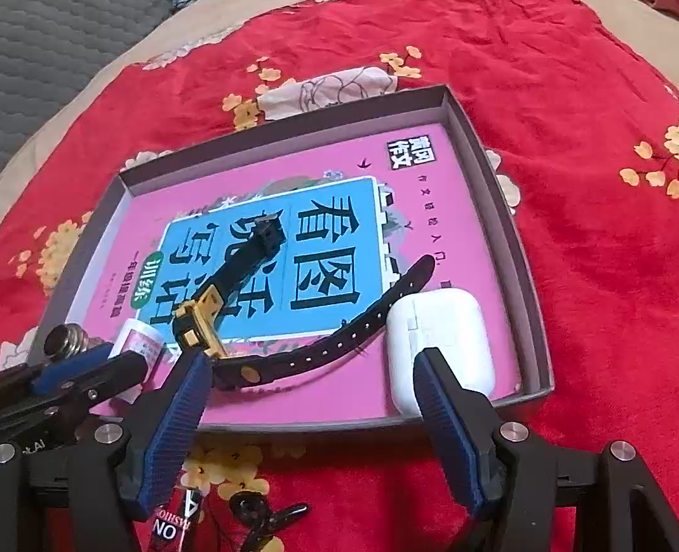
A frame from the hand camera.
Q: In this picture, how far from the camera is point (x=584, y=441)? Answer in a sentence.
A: The camera is 134 millimetres from point (x=584, y=441).
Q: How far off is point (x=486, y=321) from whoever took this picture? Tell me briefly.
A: Approximately 175 millimetres.
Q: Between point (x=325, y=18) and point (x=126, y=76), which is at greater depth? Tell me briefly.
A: Farther: point (x=126, y=76)
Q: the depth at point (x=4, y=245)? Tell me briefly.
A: About 349 millimetres from the camera.
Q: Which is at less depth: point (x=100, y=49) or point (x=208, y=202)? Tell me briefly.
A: point (x=208, y=202)
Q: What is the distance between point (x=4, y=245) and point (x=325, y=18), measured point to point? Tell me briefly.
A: Approximately 514 millimetres.
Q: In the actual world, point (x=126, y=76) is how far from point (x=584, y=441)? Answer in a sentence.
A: The distance is about 815 millimetres.
